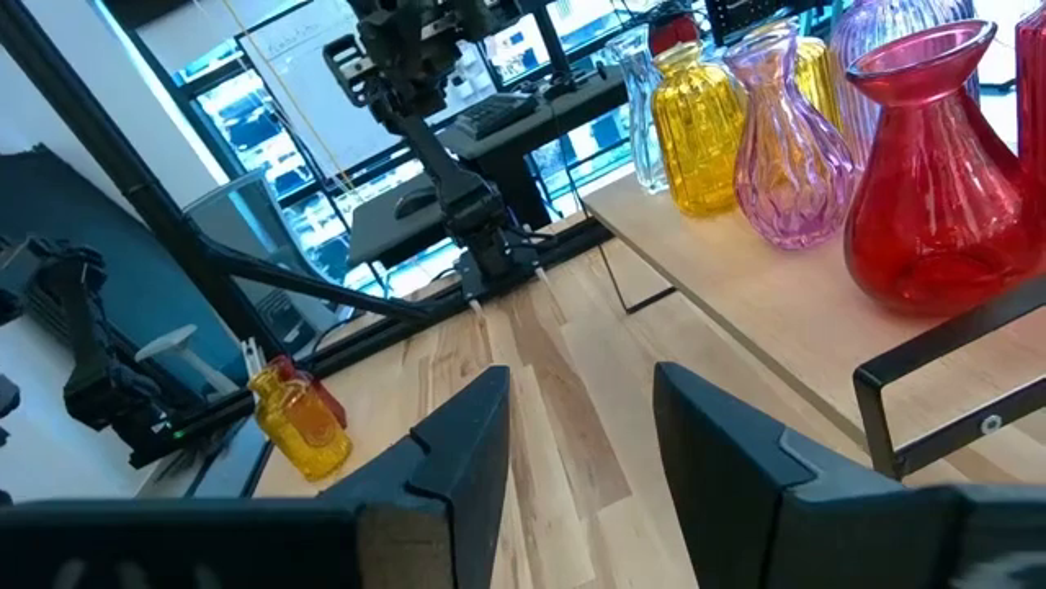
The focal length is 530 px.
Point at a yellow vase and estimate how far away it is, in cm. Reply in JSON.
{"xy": [698, 115], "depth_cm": 35.2}
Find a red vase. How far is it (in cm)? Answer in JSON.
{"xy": [942, 221], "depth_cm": 19.0}
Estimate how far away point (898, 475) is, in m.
0.175
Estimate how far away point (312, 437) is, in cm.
57.4
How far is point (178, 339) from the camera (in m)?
1.764
